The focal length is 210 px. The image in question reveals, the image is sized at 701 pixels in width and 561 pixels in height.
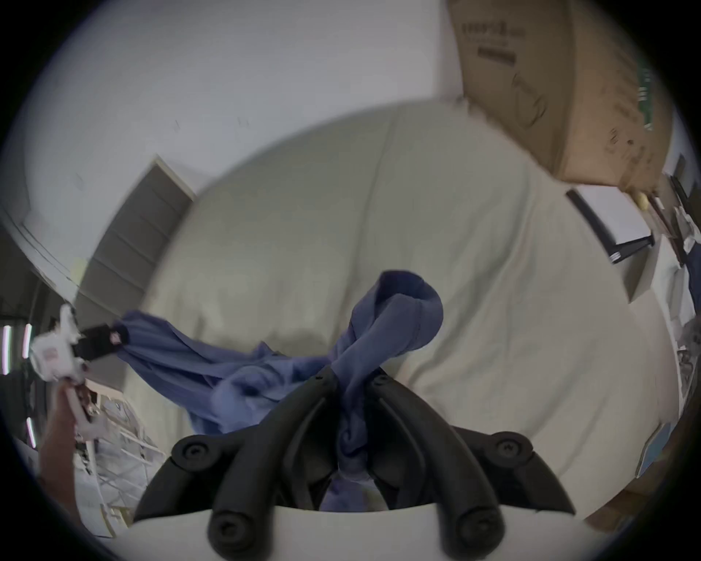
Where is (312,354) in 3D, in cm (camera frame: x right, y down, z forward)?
(-5.0, 9.7, 26.2)

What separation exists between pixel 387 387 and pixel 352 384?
0.019 metres

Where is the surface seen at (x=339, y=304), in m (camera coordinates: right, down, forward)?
(-0.014, 0.032, 0.282)

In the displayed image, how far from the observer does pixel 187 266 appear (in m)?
0.540

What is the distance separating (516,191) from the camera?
0.862 feet

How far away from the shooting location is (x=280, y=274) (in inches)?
13.76

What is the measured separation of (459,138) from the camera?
375 mm

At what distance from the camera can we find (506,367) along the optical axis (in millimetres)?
174

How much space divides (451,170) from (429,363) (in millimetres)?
342

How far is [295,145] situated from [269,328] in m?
0.691

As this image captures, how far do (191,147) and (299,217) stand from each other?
38.19 inches

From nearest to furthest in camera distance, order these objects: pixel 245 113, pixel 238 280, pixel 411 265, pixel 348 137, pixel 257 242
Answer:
pixel 411 265, pixel 238 280, pixel 257 242, pixel 348 137, pixel 245 113

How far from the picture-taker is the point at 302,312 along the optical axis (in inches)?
11.70

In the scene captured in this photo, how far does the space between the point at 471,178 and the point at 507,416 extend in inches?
14.61

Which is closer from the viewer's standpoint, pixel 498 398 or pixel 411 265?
pixel 498 398

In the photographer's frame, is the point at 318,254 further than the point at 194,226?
No

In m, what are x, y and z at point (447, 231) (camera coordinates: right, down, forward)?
(0.141, -0.071, 0.275)

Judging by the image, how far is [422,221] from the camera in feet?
0.975

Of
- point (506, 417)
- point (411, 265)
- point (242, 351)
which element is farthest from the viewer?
point (242, 351)

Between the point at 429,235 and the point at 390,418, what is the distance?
10.46 inches

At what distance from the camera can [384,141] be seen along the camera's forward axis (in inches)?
17.90

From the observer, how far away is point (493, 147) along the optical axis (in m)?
0.330

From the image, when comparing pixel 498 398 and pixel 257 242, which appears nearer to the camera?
pixel 498 398
